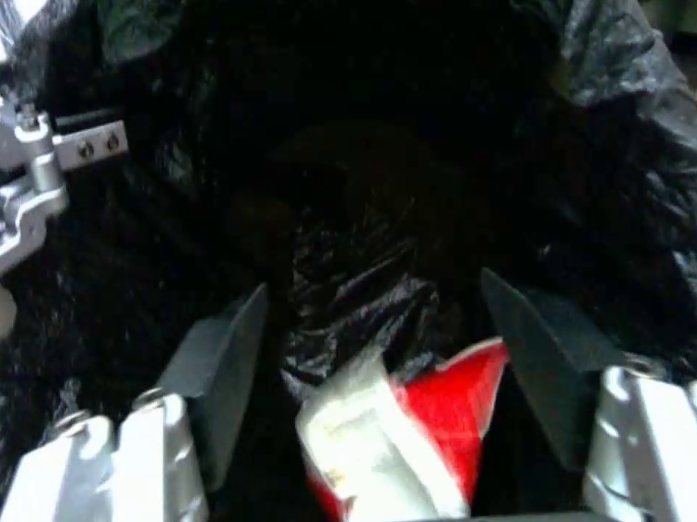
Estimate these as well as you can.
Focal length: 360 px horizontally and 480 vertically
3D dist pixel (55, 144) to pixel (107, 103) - 1.2 inches
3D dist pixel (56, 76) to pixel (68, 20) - 0.7 inches
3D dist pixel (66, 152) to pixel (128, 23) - 1.9 inches
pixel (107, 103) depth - 6.5 inches
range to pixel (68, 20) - 5.4 inches
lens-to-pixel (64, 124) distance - 6.0 inches
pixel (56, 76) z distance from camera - 5.7 inches
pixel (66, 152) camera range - 5.8 inches
